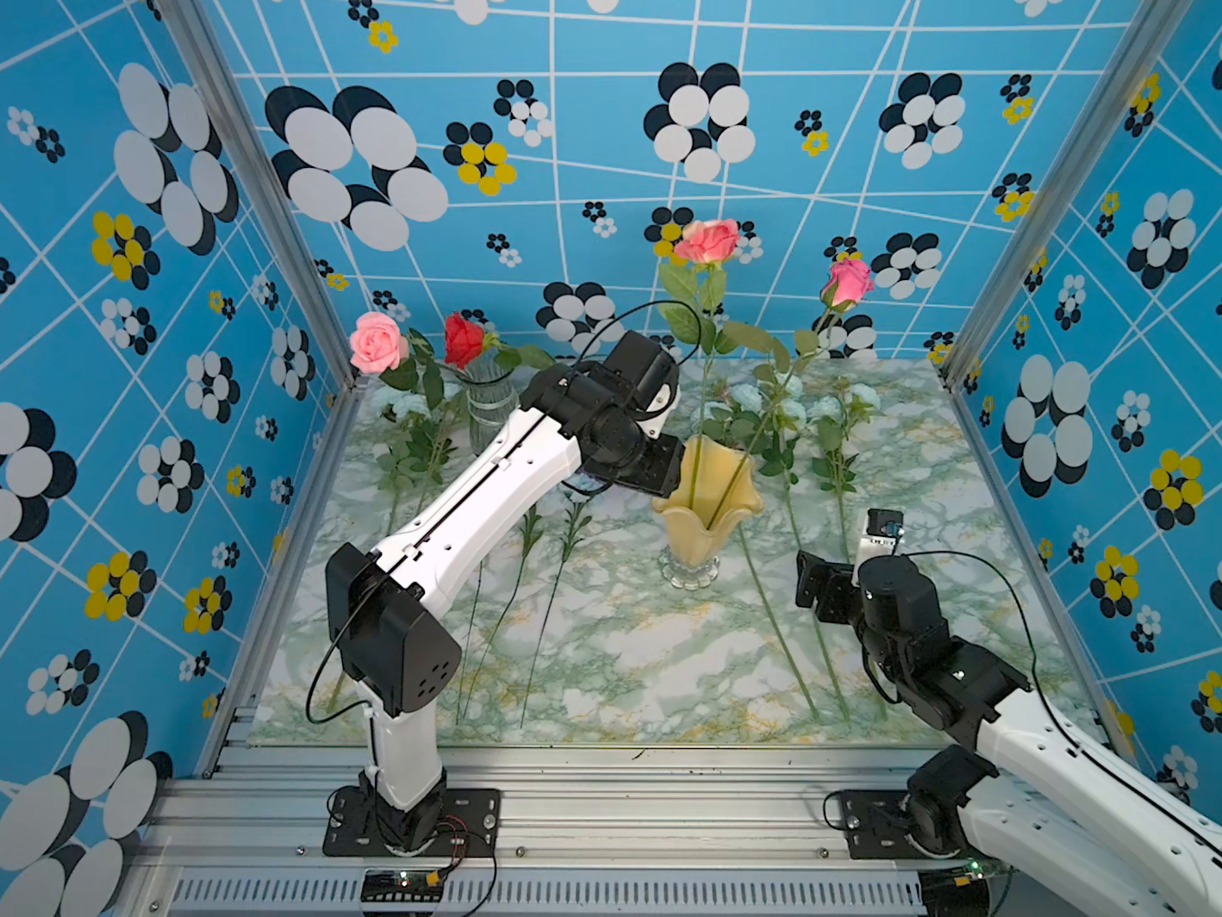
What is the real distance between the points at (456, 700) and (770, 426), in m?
0.649
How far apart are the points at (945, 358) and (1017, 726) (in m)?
0.876
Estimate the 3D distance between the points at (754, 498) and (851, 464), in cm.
36.7
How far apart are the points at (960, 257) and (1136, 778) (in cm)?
81.8
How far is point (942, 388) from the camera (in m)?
1.217
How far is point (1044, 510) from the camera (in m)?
1.025
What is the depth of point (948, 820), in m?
0.650
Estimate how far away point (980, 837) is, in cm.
61.7
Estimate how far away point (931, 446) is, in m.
1.116
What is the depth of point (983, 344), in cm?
117.1
